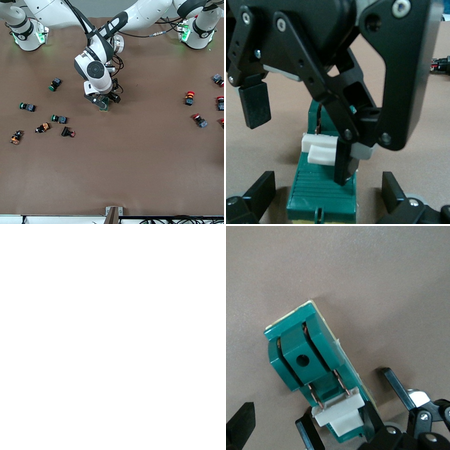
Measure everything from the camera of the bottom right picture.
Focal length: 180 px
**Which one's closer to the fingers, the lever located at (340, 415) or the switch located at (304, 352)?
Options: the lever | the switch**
the lever

